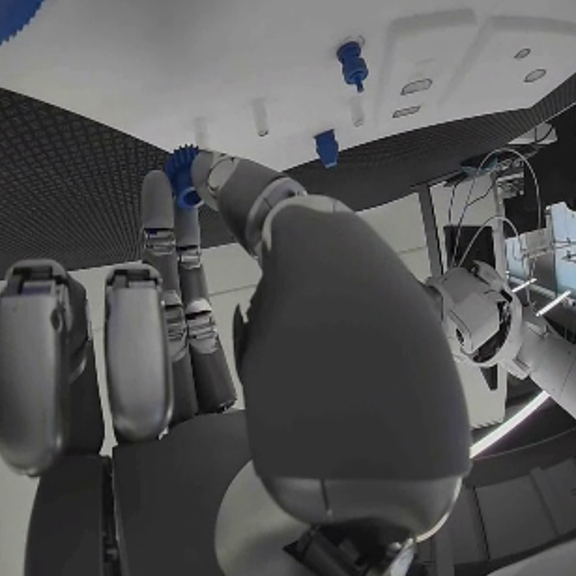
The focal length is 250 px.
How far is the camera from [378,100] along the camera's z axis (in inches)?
7.09

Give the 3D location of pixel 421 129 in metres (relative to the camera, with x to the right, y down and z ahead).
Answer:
(0.179, -0.156, 0.283)

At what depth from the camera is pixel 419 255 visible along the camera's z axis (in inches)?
51.53

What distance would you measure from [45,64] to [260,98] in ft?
0.41

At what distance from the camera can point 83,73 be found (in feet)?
0.23

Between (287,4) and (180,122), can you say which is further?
(180,122)

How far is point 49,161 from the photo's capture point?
0.394 feet

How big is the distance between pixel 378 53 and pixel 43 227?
0.36 m

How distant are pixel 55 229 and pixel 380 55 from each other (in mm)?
370

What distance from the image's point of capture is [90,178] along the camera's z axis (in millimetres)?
169

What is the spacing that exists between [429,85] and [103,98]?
0.23m

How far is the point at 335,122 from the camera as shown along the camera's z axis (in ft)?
0.69

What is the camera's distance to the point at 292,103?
165mm

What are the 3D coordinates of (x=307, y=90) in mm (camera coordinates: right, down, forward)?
(17, -106, 153)

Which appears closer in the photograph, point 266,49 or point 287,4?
point 287,4

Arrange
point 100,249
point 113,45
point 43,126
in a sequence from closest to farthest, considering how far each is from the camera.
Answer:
1. point 113,45
2. point 43,126
3. point 100,249

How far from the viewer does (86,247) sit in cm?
35.7

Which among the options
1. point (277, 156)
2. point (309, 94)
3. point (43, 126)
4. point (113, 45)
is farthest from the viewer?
point (277, 156)

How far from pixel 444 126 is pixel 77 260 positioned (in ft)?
2.19

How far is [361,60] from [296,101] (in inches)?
2.29

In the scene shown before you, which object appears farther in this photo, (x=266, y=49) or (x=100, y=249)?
(x=100, y=249)

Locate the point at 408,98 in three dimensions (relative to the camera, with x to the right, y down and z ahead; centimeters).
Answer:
(10.5, -12.1, 17.7)

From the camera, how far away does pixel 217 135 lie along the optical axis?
0.576 feet
